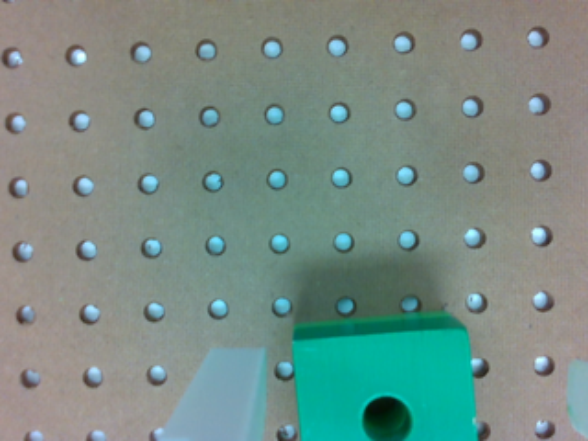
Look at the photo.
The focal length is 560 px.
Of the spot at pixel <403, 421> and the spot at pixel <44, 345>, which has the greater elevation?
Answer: It's the spot at pixel <403, 421>.
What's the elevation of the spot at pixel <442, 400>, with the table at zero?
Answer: It's 3.1 cm up.
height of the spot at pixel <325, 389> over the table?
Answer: It's 3.1 cm up.
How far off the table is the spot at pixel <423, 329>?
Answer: It's 2.9 cm up.
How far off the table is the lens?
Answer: It's 22.0 cm up.
